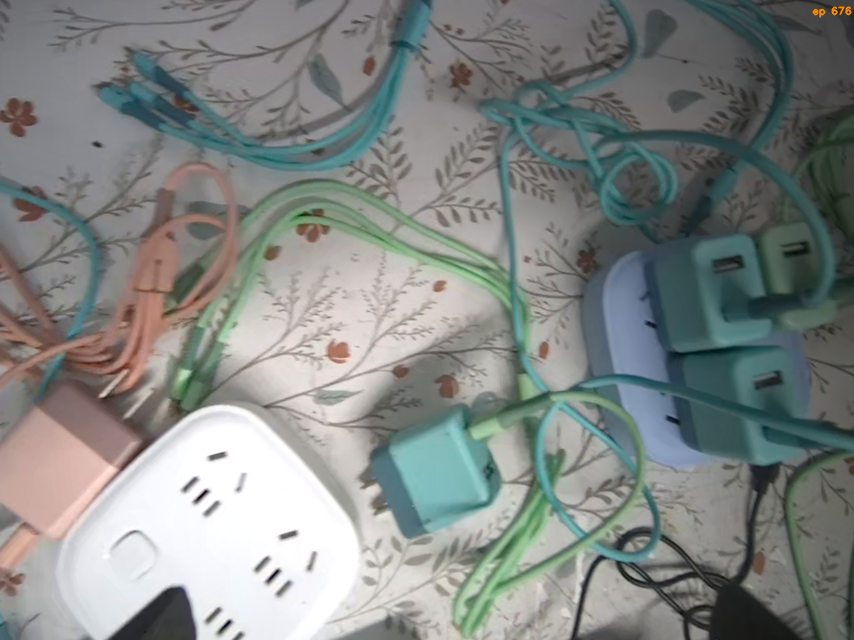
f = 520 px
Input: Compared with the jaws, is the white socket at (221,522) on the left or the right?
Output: Left
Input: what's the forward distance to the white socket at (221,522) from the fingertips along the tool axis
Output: 9.4 cm
